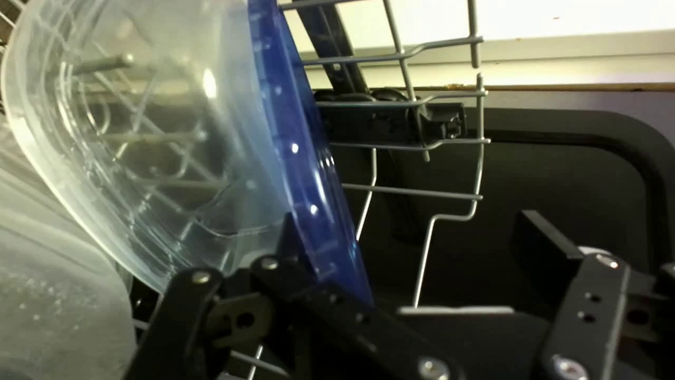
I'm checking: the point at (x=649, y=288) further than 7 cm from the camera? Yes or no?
Yes.
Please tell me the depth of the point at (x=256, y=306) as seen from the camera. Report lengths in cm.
Roughly 11.4 cm.
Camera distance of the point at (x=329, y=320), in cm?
Roughly 8.5 cm.
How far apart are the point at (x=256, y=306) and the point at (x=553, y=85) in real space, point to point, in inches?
Roughly 10.8 in.
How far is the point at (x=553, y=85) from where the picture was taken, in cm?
Roughly 28.5 cm.
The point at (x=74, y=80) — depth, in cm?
Roughly 12.9 cm.
